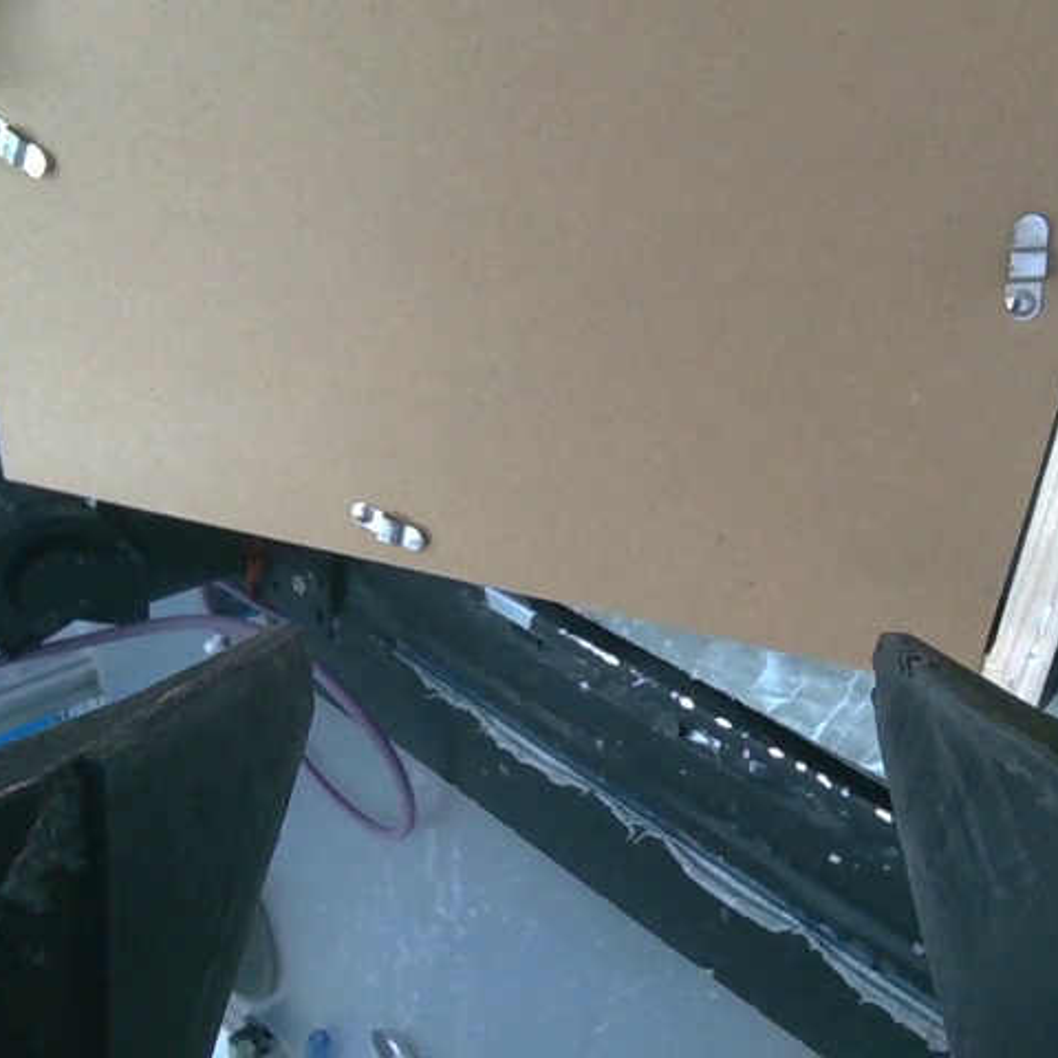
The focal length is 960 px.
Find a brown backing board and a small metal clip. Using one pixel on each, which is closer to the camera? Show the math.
Brown backing board: pixel (527, 270), depth ≈ 24.2 cm
Small metal clip: pixel (1032, 230), depth ≈ 21.6 cm
Depths: 21.6 < 24.2
Closer to the camera: small metal clip
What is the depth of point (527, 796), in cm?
43.0
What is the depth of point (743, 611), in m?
0.27
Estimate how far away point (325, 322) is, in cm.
25.8
